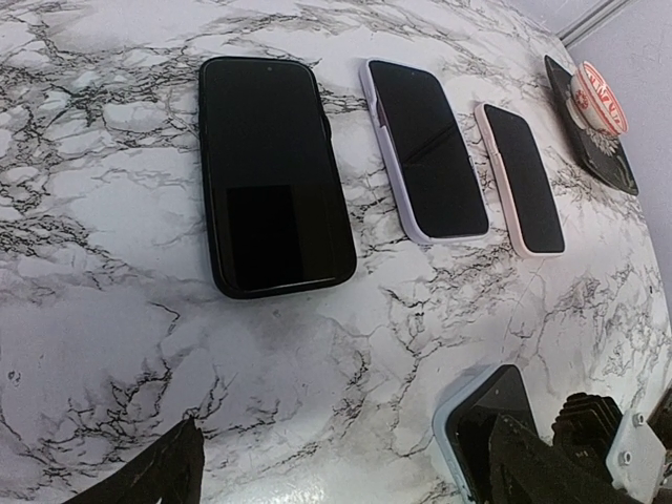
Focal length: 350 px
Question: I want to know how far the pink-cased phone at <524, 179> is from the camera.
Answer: 28.1 centimeters

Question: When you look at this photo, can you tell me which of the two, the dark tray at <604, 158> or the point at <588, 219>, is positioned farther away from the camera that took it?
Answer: the dark tray at <604, 158>

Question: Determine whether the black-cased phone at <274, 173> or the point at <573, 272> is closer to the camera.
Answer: the black-cased phone at <274, 173>

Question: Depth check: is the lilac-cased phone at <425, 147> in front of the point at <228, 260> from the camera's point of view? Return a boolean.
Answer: false

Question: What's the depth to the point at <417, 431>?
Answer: 19.0 centimeters

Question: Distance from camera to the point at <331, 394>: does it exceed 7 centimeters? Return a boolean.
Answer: true

